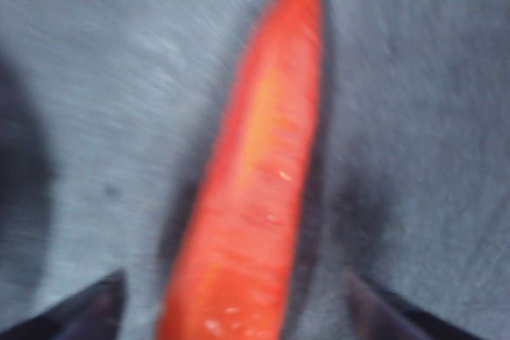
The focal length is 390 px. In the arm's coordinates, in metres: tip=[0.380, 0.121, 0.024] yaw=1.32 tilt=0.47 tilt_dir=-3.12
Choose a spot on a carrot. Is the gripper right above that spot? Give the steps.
Carrot: pixel (243, 222)
Going straight down, the gripper lands at: (237, 279)
Offset right in the image ≈ 0.004 m
Offset up in the image ≈ 0.018 m
Image right, in the arm's axes = (cos(yaw), sin(yaw)) = (cos(1.32), sin(1.32)) = (0.248, 0.969)
Image up, in the arm's axes = (-sin(yaw), cos(yaw)) = (-0.969, 0.248)
Move = offset right * image right + offset up * image up = 0.004 * (0.248, 0.969) + 0.018 * (-0.969, 0.248) = (-0.016, 0.008) m
Goal = tip + move = (0.380, 0.121) + (-0.016, 0.008) = (0.364, 0.129) m
Length of the move = sqrt((-0.016)^2 + 0.008^2) = 0.018 m
Lined up (within 0.02 m)? 0.018 < 0.02, so yes
